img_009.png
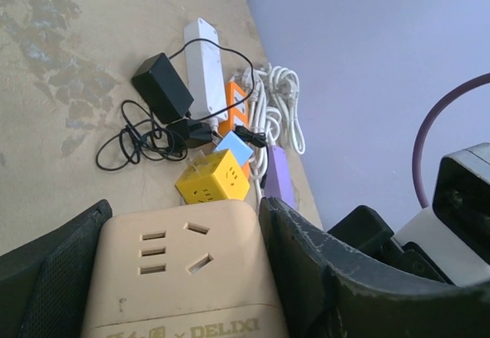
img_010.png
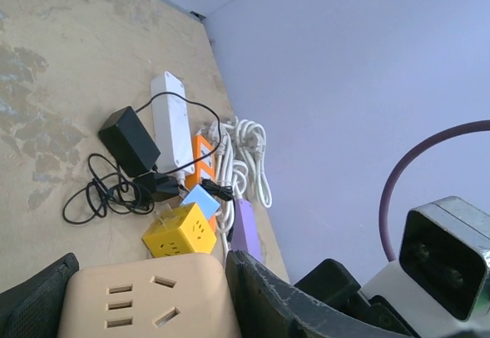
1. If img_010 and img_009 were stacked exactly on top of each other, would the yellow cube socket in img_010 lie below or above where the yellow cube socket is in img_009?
below
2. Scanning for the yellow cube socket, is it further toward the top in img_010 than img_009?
no
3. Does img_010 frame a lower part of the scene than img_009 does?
no
